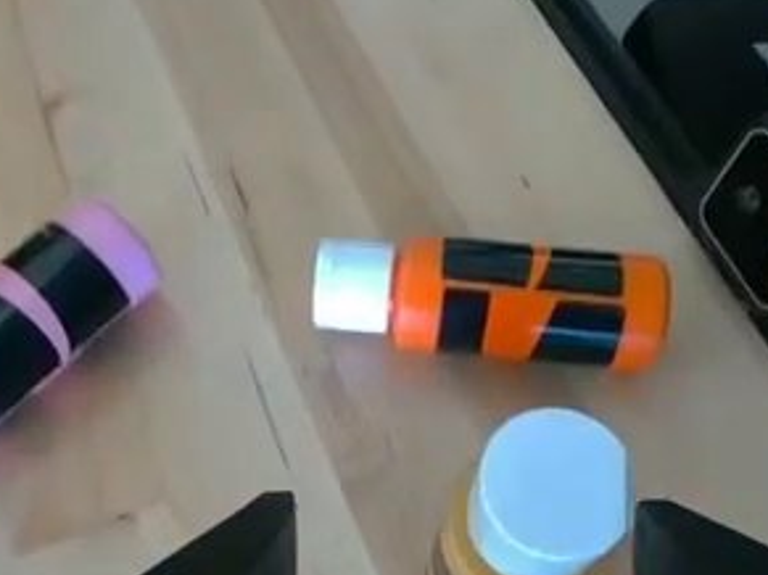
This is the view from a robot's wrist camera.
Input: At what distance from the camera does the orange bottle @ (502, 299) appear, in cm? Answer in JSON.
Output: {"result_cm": 23.3}
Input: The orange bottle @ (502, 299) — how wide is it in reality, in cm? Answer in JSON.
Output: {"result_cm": 3.1}
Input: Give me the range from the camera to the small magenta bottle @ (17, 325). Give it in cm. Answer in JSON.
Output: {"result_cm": 22.6}
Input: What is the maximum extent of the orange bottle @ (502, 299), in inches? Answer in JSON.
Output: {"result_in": 3.8}
